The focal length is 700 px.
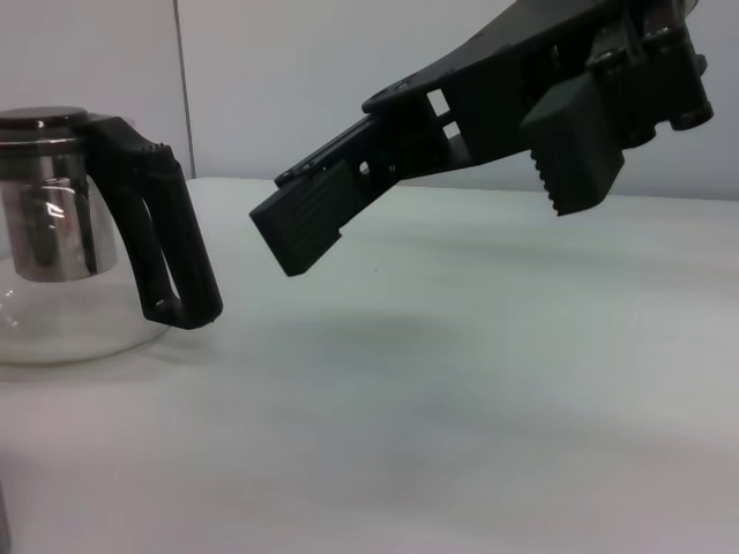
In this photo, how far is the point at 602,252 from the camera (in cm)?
52.2

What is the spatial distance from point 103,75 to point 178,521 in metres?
0.566

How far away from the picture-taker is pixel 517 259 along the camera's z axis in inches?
20.13

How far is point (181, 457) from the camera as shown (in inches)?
11.38

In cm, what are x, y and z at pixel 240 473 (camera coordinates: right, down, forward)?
(-4.8, 7.6, 27.8)

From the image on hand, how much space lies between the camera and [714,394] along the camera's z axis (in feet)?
1.084

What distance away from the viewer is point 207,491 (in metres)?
0.269

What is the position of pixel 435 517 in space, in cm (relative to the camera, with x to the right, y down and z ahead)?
(2.6, 8.4, 25.3)

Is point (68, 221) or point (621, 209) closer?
point (68, 221)

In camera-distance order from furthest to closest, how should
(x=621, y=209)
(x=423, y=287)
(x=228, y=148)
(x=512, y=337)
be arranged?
(x=228, y=148) > (x=621, y=209) > (x=423, y=287) > (x=512, y=337)

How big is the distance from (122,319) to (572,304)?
267 mm

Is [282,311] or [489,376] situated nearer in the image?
[489,376]

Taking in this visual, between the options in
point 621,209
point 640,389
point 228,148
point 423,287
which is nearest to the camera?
point 640,389

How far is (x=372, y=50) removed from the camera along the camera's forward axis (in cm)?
70.1

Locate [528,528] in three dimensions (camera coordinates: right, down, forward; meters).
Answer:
(0.058, 0.086, 0.247)

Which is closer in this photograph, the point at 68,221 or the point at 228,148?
the point at 68,221

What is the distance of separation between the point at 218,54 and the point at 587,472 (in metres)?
0.607

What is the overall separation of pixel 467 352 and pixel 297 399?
9.8 cm

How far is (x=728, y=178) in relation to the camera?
26.25 inches

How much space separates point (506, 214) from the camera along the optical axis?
0.623 metres

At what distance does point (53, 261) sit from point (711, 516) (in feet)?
1.044

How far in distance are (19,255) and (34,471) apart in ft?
0.427

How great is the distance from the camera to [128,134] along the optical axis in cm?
33.7
